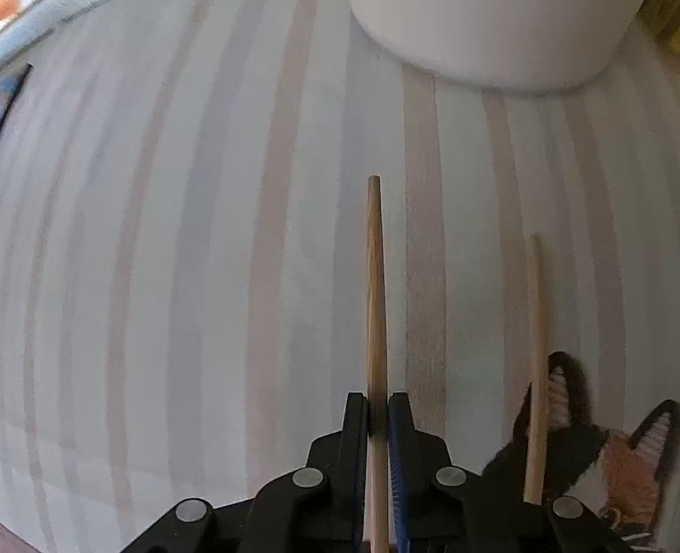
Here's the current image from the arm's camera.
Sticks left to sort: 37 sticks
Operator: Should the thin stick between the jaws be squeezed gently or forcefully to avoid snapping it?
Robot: gently
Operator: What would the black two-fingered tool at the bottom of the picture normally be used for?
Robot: gripping and picking up objects
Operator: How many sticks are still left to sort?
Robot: There are 37 sticks left to sort.
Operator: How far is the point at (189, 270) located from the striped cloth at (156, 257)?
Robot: around 3 cm
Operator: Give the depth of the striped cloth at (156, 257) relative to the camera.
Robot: around 23 cm
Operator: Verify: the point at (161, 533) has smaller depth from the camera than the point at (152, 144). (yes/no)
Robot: yes
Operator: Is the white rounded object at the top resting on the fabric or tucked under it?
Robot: on
